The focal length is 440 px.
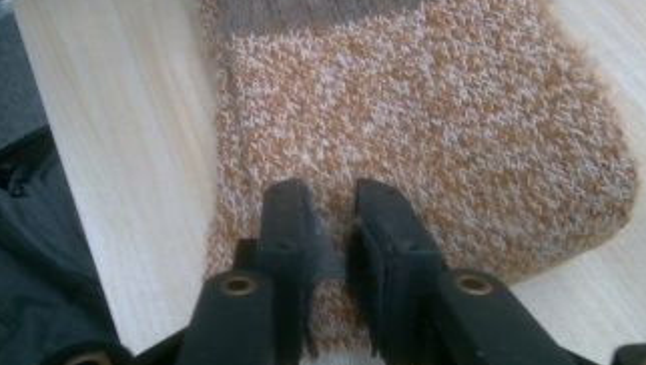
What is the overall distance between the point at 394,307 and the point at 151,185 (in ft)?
0.38

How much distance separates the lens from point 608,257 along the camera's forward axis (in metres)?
0.14

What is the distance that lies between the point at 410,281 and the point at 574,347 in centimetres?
8.9

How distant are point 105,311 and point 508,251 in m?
0.22

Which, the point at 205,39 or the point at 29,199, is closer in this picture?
the point at 205,39

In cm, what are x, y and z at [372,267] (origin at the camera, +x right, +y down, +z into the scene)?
(0.9, 1.5, 7.9)

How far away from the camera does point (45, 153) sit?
317mm

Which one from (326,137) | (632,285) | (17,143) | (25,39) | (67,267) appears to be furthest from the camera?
(17,143)

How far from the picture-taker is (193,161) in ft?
0.53

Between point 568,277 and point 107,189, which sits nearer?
point 568,277

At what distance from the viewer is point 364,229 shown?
8.4cm

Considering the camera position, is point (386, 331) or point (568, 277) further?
point (568, 277)

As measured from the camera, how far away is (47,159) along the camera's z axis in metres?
0.30

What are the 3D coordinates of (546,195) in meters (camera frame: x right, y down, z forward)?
(0.058, 0.003, 0.117)

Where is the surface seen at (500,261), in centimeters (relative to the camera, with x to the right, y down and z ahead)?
(4.2, 1.9, 10.6)

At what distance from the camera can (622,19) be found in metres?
0.17

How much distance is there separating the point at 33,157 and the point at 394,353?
34.6cm

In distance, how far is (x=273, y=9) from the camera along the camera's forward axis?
0.14 metres

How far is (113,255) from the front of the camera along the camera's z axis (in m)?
0.15

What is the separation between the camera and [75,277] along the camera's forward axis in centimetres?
24.8

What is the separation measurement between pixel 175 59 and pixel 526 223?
0.472 ft

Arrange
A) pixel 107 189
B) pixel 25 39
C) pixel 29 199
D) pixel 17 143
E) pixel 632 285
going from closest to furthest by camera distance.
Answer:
pixel 632 285, pixel 107 189, pixel 25 39, pixel 29 199, pixel 17 143
